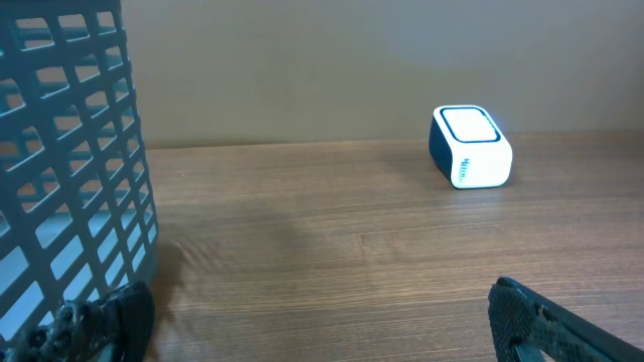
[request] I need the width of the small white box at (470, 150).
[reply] Best guess: 11.4 cm.
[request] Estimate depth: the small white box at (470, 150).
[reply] The depth is 45.0 cm.
